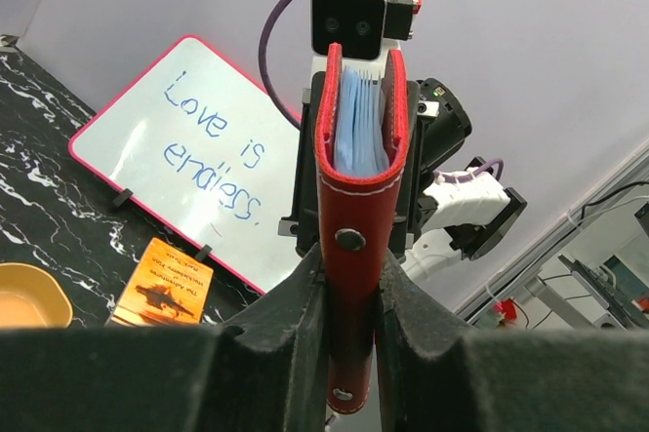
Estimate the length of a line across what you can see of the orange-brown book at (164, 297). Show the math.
Real size ≈ 10.7 cm
Opposite edges: (129, 279), (201, 316)
Size in pixels = √((201 - 129)² + (316 - 279)²) = 81 px
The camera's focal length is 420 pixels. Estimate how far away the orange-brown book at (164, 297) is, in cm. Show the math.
Distance from the camera = focal length × real size / size in pixels = 420 × 10.7 / 81 = 55.5 cm
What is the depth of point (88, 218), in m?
0.612
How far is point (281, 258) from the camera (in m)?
0.732
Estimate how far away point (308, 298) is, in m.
0.094
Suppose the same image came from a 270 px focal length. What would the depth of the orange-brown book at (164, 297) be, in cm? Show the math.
Distance from the camera = focal length × real size / size in pixels = 270 × 10.7 / 81 = 35.7 cm
